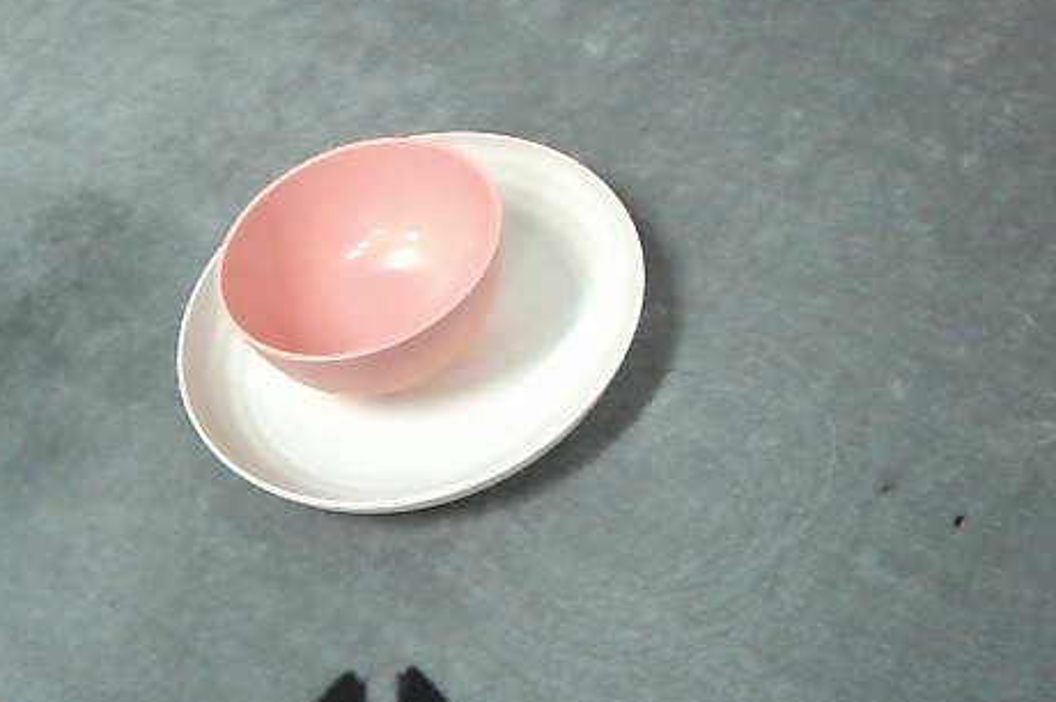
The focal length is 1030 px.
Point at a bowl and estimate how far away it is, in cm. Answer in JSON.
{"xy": [361, 264], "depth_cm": 46.1}
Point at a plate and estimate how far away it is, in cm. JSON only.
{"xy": [421, 448], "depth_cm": 41.0}
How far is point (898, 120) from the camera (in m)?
0.44
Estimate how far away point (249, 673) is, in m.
0.39
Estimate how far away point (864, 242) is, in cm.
41.4
